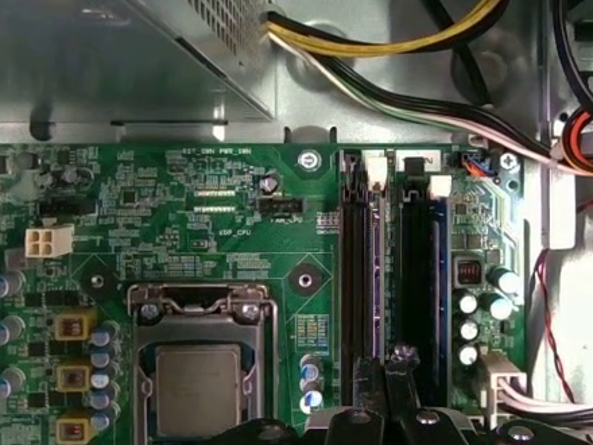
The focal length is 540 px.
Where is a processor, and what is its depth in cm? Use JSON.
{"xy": [196, 389], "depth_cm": 18.8}
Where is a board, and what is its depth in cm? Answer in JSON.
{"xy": [190, 204], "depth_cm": 19.4}
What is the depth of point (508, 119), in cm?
20.8
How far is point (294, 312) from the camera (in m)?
0.195
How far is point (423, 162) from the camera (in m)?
0.189
